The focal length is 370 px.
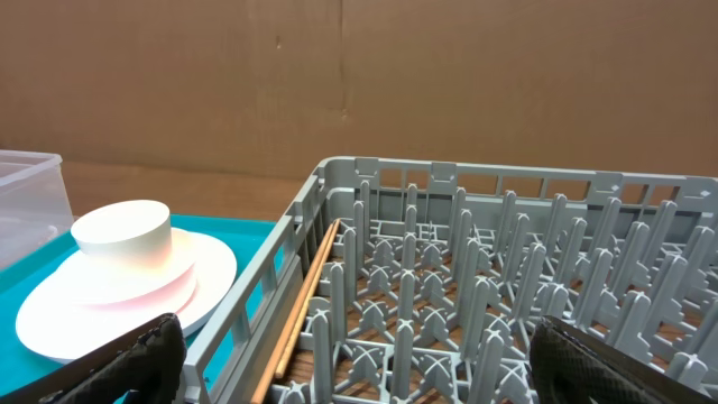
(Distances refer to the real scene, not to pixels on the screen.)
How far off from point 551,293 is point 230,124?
1.809 ft

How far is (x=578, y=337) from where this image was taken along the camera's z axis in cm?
7.8

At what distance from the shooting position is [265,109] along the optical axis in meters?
0.618

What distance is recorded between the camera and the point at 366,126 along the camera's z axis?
0.596 meters

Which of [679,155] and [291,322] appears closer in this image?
[291,322]

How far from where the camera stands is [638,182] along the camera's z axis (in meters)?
0.430

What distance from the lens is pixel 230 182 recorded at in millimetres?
642

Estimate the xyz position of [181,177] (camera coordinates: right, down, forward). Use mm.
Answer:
(-319, -41, 663)

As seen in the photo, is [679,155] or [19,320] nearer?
[19,320]

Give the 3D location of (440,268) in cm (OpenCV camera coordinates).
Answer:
(9.3, 7.5, 39.9)

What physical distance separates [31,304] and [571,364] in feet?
1.402

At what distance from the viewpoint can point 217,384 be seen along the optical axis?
21.4cm

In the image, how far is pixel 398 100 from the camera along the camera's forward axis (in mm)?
571

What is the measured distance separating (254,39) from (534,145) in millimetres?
470

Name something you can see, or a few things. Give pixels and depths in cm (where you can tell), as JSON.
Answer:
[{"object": "rack", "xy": [471, 293]}, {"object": "plate", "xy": [67, 314], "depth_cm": 32.4}, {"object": "thin wooden stick", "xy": [305, 304], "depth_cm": 32.8}]

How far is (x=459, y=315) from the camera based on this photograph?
13.18 inches

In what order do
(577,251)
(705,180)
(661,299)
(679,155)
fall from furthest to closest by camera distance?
(679,155)
(705,180)
(577,251)
(661,299)

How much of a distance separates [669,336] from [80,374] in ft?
1.396
